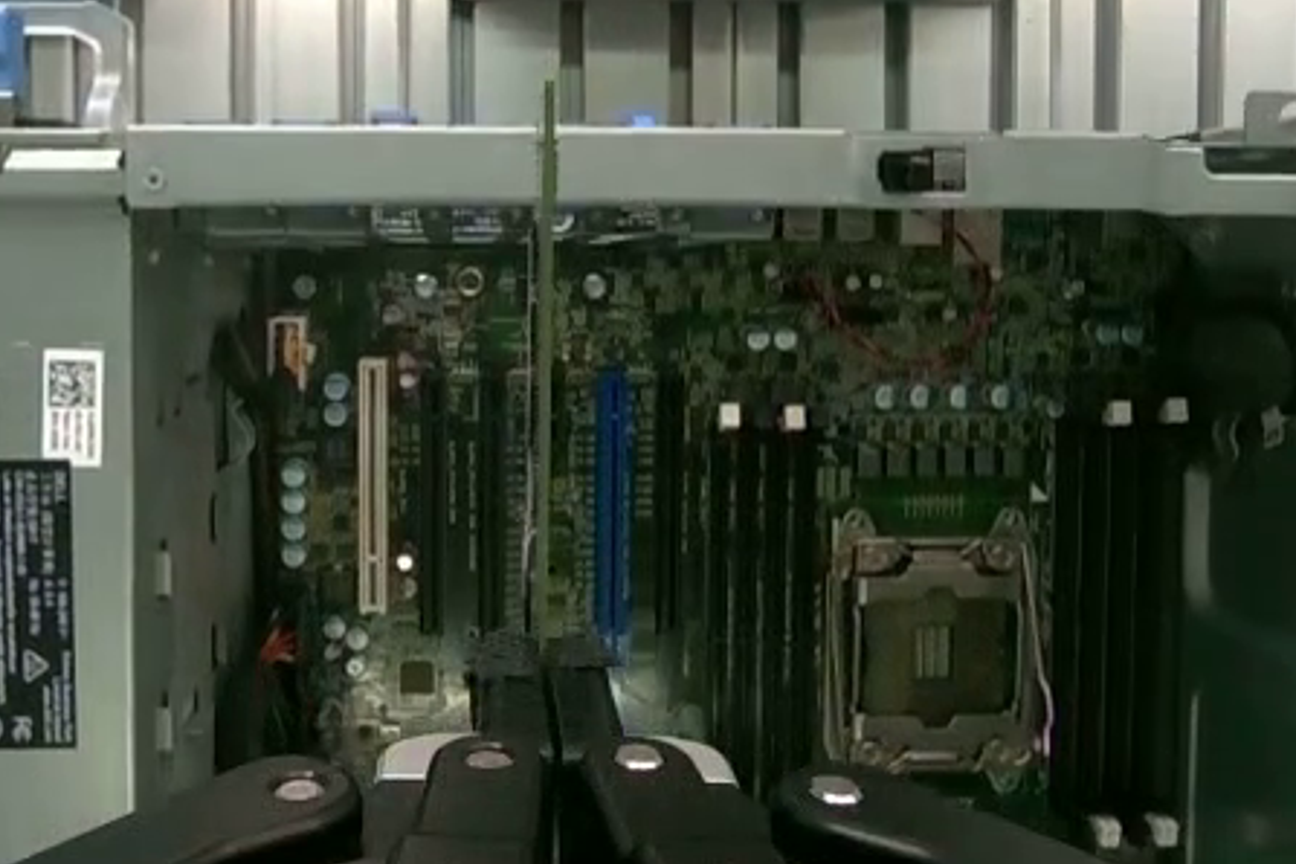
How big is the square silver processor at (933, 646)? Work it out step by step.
Physical span ≈ 8.4 cm
Endpoints: (933, 534), (933, 769)
Apparent span = 769 − 534 = 235 px
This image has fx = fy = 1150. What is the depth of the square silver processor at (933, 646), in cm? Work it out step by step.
Distance from the camera = focal length × physical span ÷ apparent span = 1150 × 8.4 ÷ 235 = 41.1 cm
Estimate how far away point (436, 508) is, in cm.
39.2
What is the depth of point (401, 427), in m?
0.395
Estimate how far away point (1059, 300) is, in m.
0.404
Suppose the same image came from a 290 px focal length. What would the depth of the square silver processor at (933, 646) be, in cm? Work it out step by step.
Distance from the camera = focal length × physical span ÷ apparent span = 290 × 8.4 ÷ 235 = 10.4 cm
